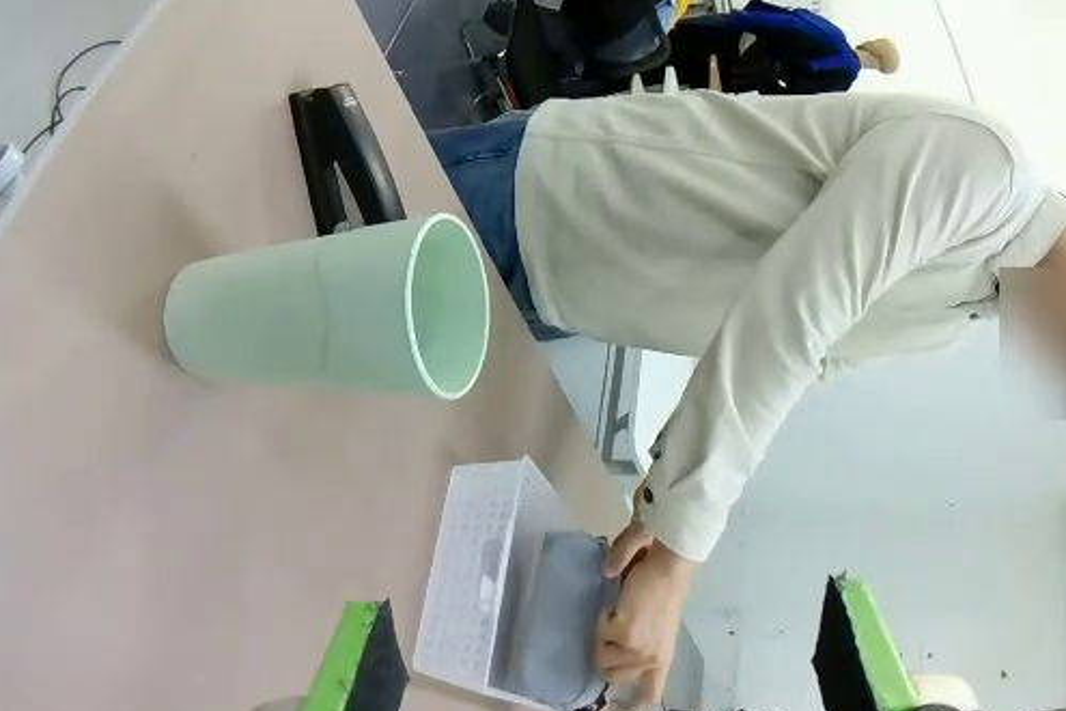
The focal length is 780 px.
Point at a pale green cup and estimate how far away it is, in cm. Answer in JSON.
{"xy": [380, 307], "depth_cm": 32.4}
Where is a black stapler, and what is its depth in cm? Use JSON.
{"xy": [337, 138], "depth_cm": 48.1}
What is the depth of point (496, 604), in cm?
63.0
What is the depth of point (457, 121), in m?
2.774
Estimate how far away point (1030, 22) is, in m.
3.949
